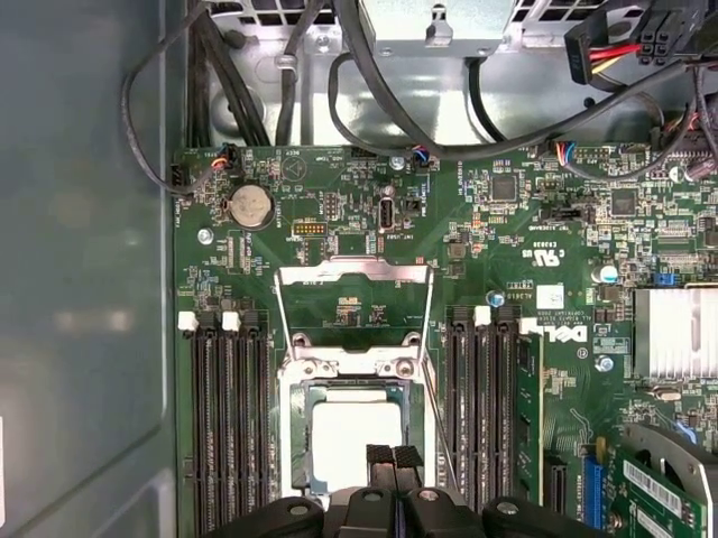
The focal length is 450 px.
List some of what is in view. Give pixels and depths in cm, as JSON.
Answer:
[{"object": "cpu cover", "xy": [356, 269], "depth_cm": 21.6}, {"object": "green motherboard", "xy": [337, 191], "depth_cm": 21.7}]

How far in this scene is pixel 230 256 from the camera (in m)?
0.218

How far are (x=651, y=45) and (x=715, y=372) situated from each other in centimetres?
16.1

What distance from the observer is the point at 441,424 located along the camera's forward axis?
0.707 feet

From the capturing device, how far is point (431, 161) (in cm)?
21.6

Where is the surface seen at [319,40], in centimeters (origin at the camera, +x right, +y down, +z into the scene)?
(-1.9, -12.0, 22.6)

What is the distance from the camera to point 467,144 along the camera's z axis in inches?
9.01

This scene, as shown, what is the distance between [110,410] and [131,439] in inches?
0.88

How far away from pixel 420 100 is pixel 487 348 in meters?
0.130

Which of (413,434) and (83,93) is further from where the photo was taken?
(413,434)

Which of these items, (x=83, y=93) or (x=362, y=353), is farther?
(x=362, y=353)

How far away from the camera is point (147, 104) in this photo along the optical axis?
198mm

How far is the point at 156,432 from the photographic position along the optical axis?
0.205m

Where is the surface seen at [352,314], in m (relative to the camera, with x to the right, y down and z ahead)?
(-0.002, 0.019, 0.218)

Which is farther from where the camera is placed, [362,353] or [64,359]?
[362,353]

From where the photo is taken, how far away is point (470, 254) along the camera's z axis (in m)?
0.216

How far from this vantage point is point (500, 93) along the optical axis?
0.748 ft

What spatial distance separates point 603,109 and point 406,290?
121 mm
